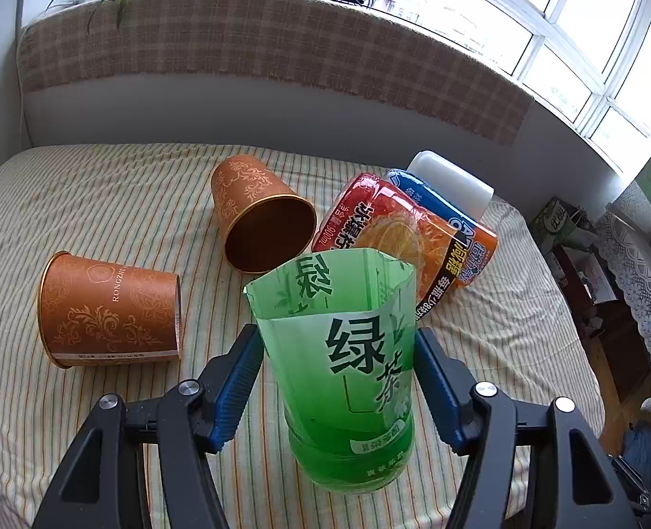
Input: Need the farther of the point at (250, 259) and the point at (342, 143) from the camera.
Output: point at (342, 143)
Input: Need the farther of the point at (163, 129) and the point at (128, 366) from the camera.
Output: point at (163, 129)
Input: Need the farther of the point at (149, 180) and the point at (206, 335) from the camera.
Output: point at (149, 180)
Input: how far apart the point at (163, 129) and the point at (128, 366)
Answer in centimetres. Just the number.
Output: 37.9
Input: What distance is the point at (423, 230) from the camera at, in centimetres? Just the number.
Output: 19.0
Input: The point at (423, 230) is how far from the point at (342, 143), in centimetres? Just the number.
Output: 31.8
